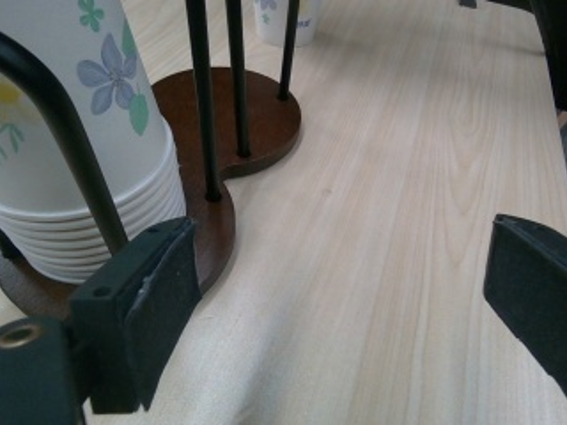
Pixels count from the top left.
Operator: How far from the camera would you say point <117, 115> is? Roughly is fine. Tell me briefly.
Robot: Its depth is about 12 cm.
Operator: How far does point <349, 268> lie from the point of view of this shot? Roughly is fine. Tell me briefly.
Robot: Point <349, 268> sits about 19 cm away.
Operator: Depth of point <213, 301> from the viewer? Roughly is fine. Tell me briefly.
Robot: Roughly 18 cm from the viewpoint.
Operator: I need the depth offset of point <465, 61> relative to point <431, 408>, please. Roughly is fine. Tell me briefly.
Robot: That's about 20 cm.
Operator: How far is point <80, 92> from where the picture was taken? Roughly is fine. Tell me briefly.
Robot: Estimated at 11 cm.
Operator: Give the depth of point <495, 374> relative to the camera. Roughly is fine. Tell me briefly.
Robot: About 16 cm.
